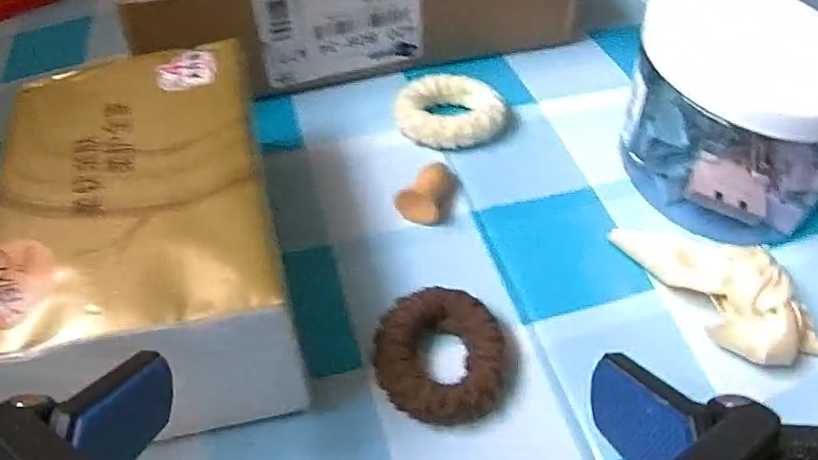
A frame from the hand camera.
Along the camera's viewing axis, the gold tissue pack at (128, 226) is 19 cm out.
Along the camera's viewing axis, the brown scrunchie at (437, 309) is 22 cm out.
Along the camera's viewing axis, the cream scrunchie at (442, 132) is 29 cm out.
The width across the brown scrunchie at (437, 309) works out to 4 cm.
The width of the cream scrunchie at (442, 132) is 5 cm.
